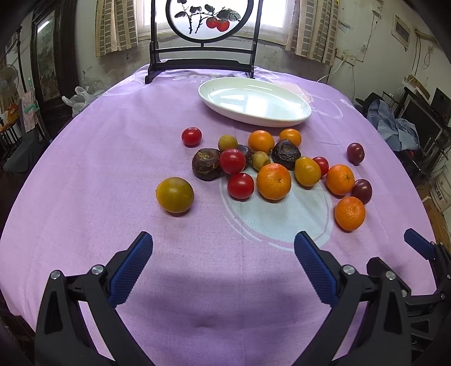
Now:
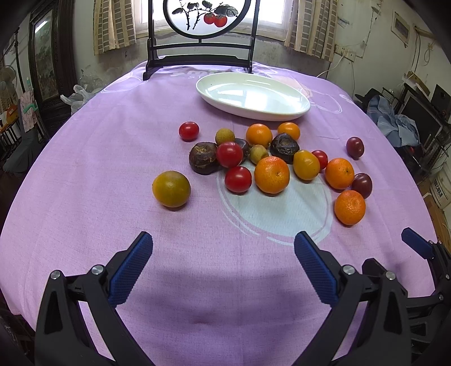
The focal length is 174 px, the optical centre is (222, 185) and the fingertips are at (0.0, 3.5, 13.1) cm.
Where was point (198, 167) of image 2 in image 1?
[201, 173]
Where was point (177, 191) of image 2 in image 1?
[181, 197]
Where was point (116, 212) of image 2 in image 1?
[118, 216]
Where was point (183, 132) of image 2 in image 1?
[185, 137]
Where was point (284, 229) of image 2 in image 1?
[284, 234]
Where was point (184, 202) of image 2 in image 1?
[187, 208]
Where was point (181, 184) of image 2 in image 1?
[185, 190]
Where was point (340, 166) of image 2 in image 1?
[341, 173]
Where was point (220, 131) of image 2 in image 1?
[222, 138]
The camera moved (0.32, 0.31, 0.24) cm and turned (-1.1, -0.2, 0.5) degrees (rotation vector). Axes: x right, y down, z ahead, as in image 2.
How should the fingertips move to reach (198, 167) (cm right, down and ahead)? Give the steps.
Match in image 1: (201, 173)
Lens distortion: small
Without the rotation = (201, 173) rotated by (1.1, 0.2, -0.5) degrees = (201, 170)
Disparity in x = 201 - 198 = 3 px, too small to triangulate
Depth by eye: about 20.5 cm
Right of the camera = (x - centre x) * depth / focal length = (198 - 222) * 20.5 / 174 = -2.8 cm
Down from the camera = (y - centre y) * depth / focal length = (167 - 185) * 20.5 / 174 = -2.1 cm
Offset = (right, down, depth) - fingertips = (-2.8, -2.1, 20.5) - (0.0, 3.5, 13.1) = (-2.8, -5.6, 7.4) cm
If I closed now, would that point be between the fingertips? no
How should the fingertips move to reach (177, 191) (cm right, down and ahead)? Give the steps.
Match in image 1: (181, 197)
Lens distortion: small
Without the rotation = (181, 197) rotated by (1.1, 0.2, -0.5) degrees = (182, 194)
Disparity in x = 182 - 177 = 5 px, too small to triangulate
Depth by eye: about 16.4 cm
Right of the camera: about -4.4 cm
Down from the camera: about 0.6 cm
Offset = (right, down, depth) - fingertips = (-4.4, 0.6, 16.4) - (0.0, 3.5, 13.1) = (-4.4, -2.9, 3.3) cm
If I closed now, would that point be between the fingertips? no
